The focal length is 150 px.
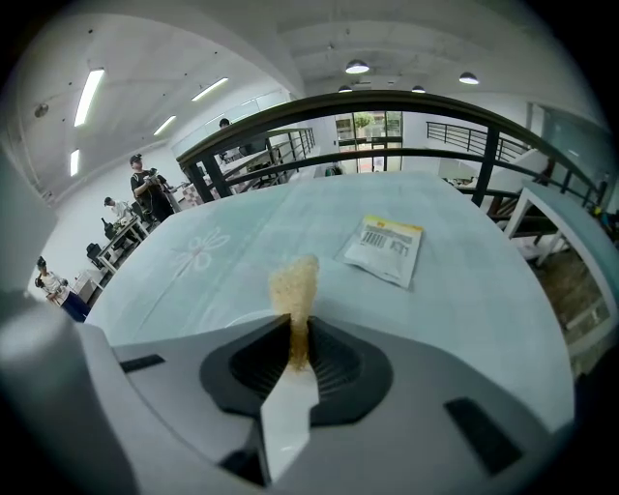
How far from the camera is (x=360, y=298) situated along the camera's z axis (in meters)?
0.146

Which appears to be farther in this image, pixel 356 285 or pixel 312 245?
pixel 312 245

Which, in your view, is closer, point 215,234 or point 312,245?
point 312,245

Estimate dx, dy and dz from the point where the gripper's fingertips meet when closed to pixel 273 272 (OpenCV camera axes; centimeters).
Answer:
(-3.5, -1.7, 9.5)

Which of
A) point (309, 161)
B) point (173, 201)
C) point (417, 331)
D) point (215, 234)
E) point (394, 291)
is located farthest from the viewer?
point (173, 201)

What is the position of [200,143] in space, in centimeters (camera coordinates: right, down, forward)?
(-47.7, -48.1, 51.7)

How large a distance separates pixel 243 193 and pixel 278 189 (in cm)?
16.0

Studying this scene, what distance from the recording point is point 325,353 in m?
0.077

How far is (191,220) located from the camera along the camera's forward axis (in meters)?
0.457

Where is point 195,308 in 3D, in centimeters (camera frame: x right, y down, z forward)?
(-16.0, 9.4, 18.1)

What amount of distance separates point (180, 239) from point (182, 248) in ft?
0.256

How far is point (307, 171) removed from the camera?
10.254 feet

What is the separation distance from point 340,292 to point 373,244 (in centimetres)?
8.4

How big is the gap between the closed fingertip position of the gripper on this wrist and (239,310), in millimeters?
99

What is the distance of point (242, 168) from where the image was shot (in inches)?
43.09

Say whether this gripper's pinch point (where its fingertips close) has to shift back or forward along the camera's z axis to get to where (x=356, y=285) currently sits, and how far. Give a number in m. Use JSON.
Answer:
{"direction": "forward", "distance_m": 0.052}

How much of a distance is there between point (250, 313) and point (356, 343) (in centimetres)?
12.1

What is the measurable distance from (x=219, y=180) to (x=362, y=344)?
86.0cm

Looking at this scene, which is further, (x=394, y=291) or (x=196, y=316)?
(x=196, y=316)

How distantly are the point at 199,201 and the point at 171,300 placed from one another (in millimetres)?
1920

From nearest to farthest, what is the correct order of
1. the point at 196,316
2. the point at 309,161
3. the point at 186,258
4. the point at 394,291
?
the point at 394,291, the point at 196,316, the point at 186,258, the point at 309,161

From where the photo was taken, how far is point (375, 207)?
259 millimetres

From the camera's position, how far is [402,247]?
0.173 meters

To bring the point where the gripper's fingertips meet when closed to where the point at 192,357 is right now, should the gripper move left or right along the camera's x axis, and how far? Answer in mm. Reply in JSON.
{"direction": "left", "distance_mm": 40}

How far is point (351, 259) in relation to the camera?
0.183 meters

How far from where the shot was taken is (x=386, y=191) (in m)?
0.294

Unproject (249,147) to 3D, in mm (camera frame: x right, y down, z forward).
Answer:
(-1030, -1899, 2403)
